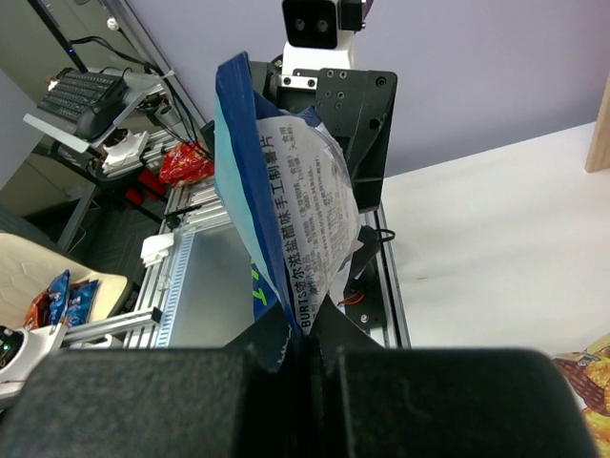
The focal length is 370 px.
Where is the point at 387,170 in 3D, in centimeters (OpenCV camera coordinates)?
(19.0, -15.1, 90.2)

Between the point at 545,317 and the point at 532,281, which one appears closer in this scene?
the point at 545,317

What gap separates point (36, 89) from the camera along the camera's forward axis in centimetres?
223.2

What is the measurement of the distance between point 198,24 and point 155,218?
1.473 meters

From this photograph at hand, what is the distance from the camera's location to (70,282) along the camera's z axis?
1562 millimetres

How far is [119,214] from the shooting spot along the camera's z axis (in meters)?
2.740

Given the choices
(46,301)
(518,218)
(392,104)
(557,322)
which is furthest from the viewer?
(46,301)

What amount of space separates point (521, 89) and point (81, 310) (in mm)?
1639

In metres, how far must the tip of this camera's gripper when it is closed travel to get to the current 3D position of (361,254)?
0.458

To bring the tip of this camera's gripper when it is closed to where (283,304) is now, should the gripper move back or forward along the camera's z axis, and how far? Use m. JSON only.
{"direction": "back", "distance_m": 0.052}

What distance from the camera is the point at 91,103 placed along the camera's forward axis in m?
0.701

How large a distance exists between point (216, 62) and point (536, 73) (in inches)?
24.13

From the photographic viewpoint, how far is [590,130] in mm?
742

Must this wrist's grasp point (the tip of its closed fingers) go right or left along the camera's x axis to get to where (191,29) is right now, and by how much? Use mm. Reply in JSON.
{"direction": "left", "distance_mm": 203}

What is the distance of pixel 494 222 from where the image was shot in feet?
2.263

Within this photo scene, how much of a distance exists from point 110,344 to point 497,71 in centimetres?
97.9

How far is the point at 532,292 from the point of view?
1.929 ft

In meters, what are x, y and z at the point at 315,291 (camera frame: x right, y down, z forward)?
(0.002, 0.017, 0.108)

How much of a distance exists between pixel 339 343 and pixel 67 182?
3.387 meters

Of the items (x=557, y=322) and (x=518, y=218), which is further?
(x=518, y=218)

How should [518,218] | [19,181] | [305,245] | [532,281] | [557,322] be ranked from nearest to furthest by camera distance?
[305,245] < [557,322] < [532,281] < [518,218] < [19,181]

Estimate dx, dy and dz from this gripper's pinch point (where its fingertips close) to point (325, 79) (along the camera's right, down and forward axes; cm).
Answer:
(1.4, -13.5, 13.1)

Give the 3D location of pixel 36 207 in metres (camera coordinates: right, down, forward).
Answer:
(-2.199, -0.206, 2.982)

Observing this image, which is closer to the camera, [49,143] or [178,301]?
[178,301]

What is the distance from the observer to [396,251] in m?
0.728

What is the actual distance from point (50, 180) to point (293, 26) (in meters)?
3.246

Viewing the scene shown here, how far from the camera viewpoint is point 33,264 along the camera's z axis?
5.134 ft
